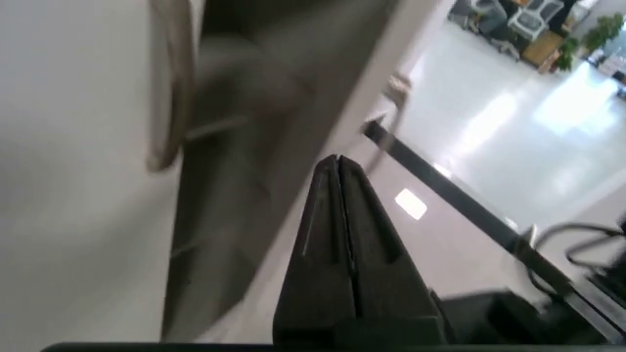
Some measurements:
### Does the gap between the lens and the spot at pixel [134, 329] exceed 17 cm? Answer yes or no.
yes

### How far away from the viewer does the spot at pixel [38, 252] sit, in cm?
Close to 19.2 cm.

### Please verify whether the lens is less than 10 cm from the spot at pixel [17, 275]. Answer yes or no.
no

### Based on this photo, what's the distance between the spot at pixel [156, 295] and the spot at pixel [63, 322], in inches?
About 3.8 in, straight-line.

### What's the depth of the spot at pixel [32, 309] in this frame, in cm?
The camera is 21.4 cm from the spot at pixel [32, 309].

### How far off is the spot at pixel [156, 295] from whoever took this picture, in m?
I'd estimate 0.335 m.

